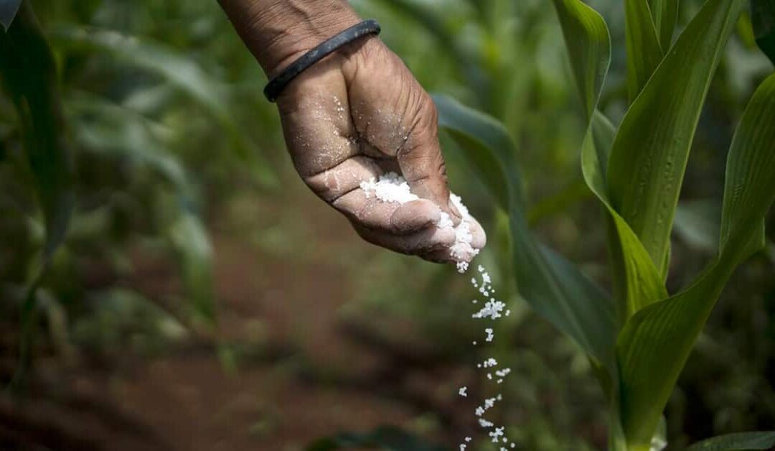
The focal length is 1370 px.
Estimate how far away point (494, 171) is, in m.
0.86
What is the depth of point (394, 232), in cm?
72.1
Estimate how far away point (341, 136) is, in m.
0.75
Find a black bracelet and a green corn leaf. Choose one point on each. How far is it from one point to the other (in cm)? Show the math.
Black bracelet: at (318, 57), depth ≈ 73.0 cm
Green corn leaf: at (529, 253), depth ≈ 84.2 cm
Gap in the image plane ≈ 16.4 cm
Depth gap = 84.2 − 73.0 = 11.2 cm
Straight-line distance = √(gap in the image plane² + depth gap²) = √(16.4² + 11.2²) = 19.9 cm
